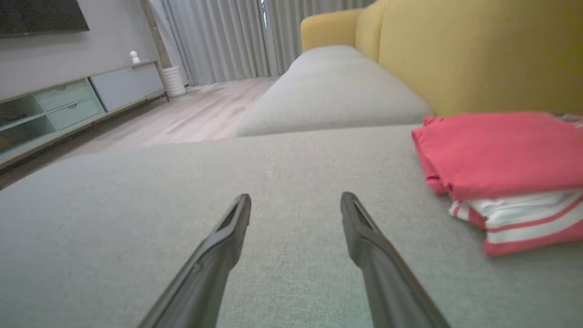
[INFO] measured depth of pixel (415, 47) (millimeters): 741
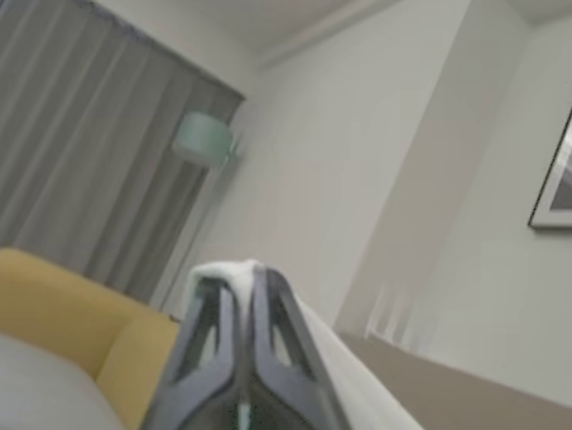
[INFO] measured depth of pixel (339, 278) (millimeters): 1935
